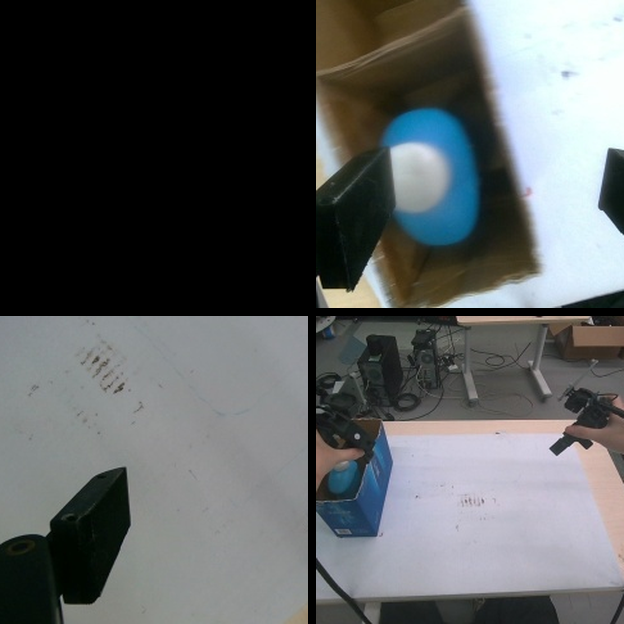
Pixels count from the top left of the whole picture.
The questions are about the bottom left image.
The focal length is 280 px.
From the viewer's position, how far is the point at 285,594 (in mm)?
275

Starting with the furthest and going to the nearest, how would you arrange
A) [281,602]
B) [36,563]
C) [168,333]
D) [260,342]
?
[168,333] → [260,342] → [281,602] → [36,563]

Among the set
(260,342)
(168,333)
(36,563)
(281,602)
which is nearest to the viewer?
(36,563)

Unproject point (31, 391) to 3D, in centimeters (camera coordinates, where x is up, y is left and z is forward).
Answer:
(9.3, 14.2, 35.2)

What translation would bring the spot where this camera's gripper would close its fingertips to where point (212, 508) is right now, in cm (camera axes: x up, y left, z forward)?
(-3.6, -3.8, 18.7)

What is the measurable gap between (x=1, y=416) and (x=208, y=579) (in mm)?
305

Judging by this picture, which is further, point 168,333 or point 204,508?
point 168,333

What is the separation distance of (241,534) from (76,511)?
24.7cm

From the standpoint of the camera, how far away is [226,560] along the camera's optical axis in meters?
0.290

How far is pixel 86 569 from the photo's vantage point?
2.97 inches

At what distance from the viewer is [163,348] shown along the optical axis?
320mm

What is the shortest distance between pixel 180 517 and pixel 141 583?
0.083 m

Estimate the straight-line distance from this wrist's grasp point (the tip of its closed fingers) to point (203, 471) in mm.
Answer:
194

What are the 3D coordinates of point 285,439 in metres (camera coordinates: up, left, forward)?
(0.033, -0.141, 0.283)

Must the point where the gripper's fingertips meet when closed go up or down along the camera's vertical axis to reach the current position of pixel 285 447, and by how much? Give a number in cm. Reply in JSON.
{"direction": "up", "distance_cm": 3.1}

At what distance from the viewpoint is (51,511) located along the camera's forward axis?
33.6 cm

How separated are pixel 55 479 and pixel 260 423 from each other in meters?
0.238

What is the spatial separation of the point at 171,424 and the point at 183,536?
124 mm

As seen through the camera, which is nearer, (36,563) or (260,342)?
(36,563)

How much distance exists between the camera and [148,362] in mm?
323

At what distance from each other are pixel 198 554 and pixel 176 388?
0.605ft

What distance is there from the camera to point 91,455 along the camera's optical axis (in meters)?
0.330

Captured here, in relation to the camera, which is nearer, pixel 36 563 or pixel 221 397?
pixel 36 563

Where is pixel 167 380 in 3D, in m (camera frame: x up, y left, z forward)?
(0.101, -0.016, 0.316)

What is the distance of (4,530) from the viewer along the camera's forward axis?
0.348m

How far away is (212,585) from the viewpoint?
0.292m

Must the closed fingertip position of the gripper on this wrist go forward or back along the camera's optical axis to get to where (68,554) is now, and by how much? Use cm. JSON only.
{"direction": "back", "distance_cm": 3.6}
